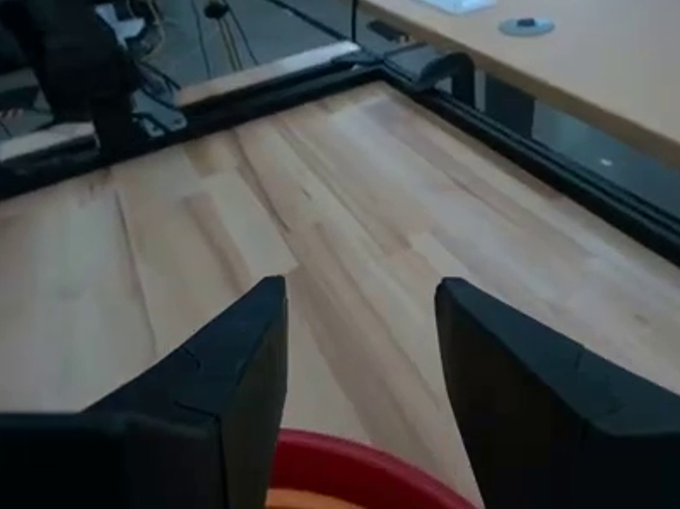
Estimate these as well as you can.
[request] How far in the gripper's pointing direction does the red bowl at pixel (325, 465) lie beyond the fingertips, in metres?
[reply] That'd be 0.076 metres.
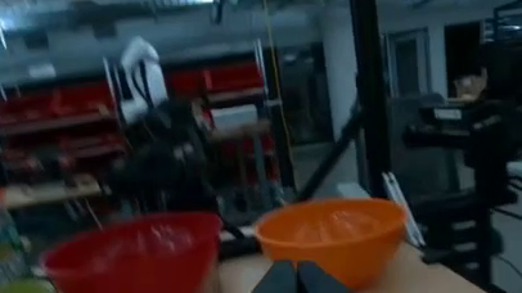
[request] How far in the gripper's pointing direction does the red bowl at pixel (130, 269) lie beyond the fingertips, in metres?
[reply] That'd be 0.349 metres.
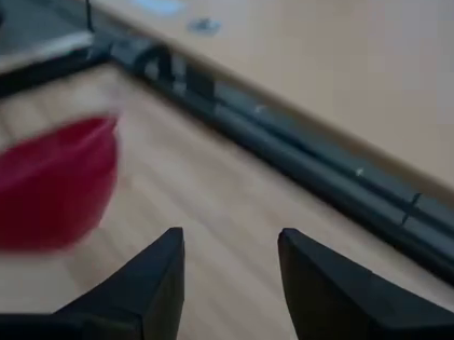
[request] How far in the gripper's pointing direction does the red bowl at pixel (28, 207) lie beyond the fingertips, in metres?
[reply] That'd be 0.038 metres.
